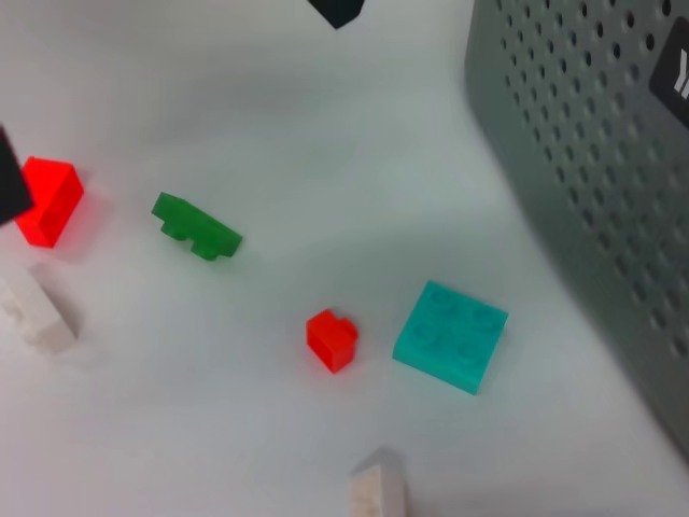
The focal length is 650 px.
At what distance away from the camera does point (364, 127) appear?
0.300m

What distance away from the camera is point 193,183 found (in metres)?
0.277

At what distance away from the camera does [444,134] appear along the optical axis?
11.79 inches

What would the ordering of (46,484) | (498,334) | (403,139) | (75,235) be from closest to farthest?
1. (46,484)
2. (498,334)
3. (75,235)
4. (403,139)

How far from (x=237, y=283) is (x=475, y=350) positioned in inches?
3.62

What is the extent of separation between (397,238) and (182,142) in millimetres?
107

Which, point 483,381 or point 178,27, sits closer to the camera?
point 483,381

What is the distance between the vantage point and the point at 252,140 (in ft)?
0.962

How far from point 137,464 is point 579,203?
6.65 inches

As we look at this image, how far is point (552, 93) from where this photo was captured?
22.8 cm

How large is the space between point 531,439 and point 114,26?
284 mm

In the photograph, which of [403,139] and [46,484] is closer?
[46,484]

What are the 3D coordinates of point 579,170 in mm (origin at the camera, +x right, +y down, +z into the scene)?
(77, -31, 221)

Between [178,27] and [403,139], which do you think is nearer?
[403,139]

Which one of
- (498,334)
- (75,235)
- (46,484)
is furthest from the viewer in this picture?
(75,235)

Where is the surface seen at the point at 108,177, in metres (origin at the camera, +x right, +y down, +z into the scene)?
(-0.103, -0.036, 0.278)

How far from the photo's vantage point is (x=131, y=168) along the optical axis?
281mm

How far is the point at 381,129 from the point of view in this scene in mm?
300

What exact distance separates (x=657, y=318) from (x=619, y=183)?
43mm

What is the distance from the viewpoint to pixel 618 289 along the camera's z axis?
8.47 inches

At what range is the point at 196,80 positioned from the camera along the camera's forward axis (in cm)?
31.6

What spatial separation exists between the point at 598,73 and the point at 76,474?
0.663 feet

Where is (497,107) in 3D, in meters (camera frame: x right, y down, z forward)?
(0.060, -0.064, 0.270)
